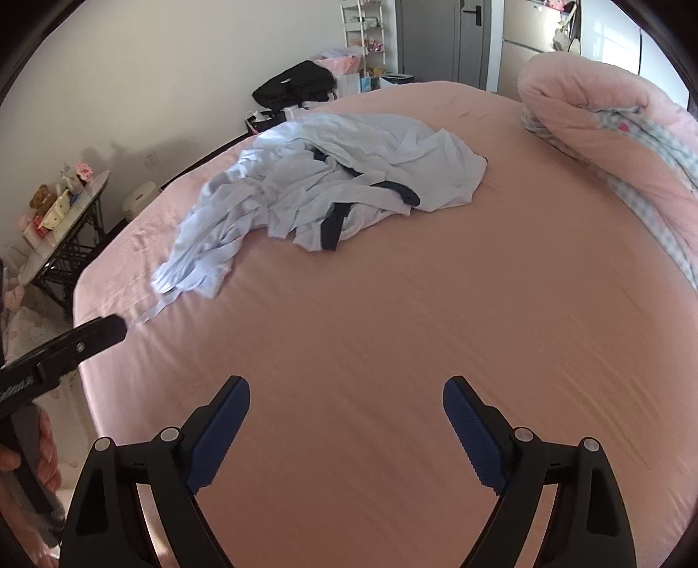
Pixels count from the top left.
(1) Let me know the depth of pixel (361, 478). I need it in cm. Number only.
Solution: 15.3
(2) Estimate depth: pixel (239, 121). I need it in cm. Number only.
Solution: 123.0
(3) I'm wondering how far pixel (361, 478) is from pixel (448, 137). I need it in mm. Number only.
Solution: 410
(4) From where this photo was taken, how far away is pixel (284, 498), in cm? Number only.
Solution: 14.8
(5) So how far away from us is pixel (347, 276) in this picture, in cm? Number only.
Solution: 24.3
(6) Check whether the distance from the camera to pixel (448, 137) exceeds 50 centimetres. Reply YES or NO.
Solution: NO
